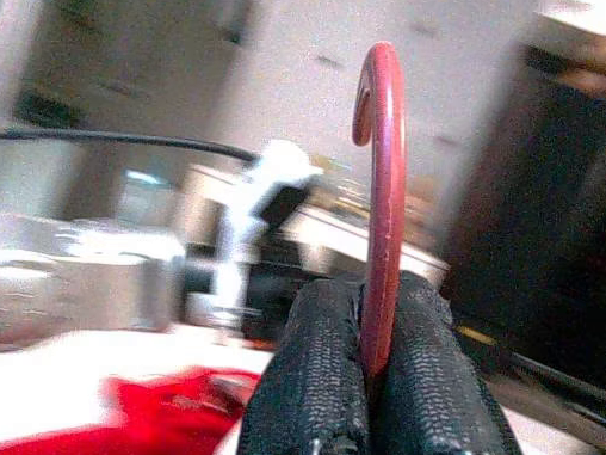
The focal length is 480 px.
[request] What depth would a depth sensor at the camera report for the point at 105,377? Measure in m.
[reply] 0.459m
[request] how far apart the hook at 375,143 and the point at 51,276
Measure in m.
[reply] 0.225m
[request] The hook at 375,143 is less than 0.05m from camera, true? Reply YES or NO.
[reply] NO
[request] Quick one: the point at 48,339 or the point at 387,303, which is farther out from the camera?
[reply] the point at 48,339
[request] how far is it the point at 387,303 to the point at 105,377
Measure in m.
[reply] 0.463m
